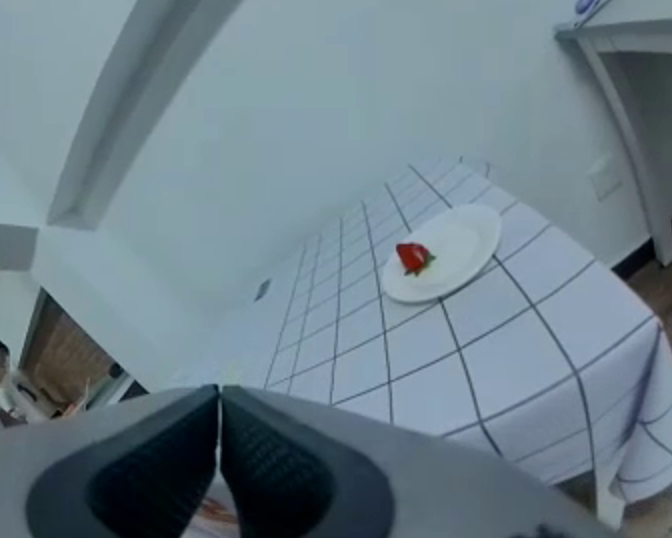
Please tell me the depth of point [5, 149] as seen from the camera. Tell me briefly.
Somewhere near 584 mm.

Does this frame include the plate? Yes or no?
Yes

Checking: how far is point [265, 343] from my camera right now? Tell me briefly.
Maybe 538 mm.

